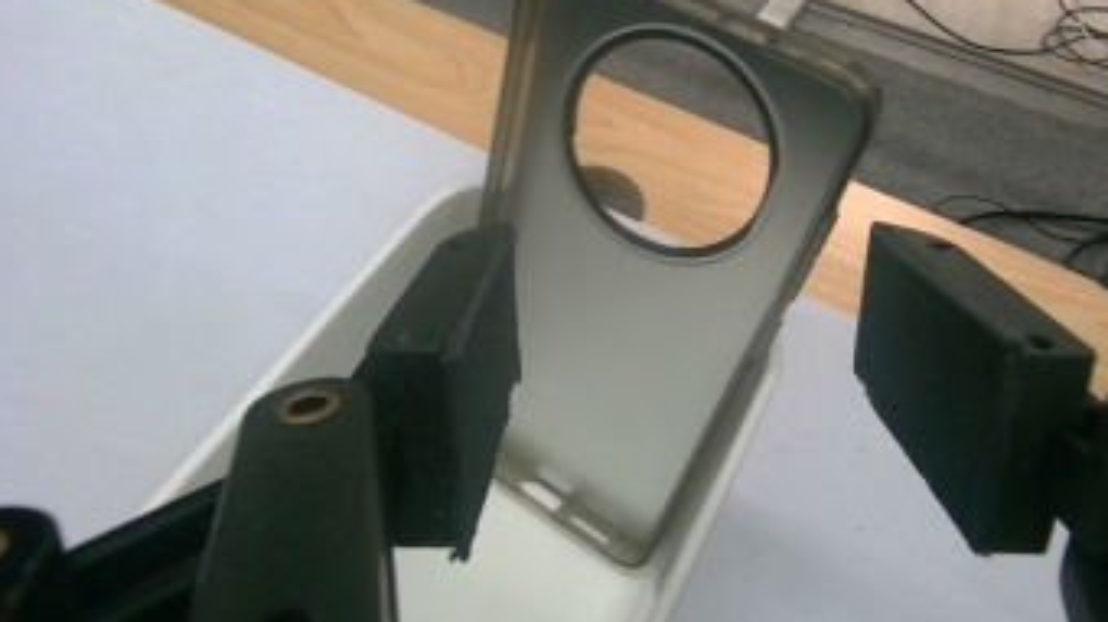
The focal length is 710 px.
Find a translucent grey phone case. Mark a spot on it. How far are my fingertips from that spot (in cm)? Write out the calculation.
Where the fingertips would meet: at (680, 284), depth ≈ 11.2 cm
Translucent grey phone case: at (646, 317), depth ≈ 17.9 cm
Forward = object depth - fingertip depth = 17.9 - 11.2 = 6.7 cm
Right of the fingertips ≈ -0.3 cm
Down from the fingertips ≈ 1.2 cm
Straight-line distance = √(forward² + right² + down²) = √(6.7² + (-0.3)² + 1.2²) = 6.8 cm
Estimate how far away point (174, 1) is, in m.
0.416
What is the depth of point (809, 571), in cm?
22.6
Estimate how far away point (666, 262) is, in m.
0.170
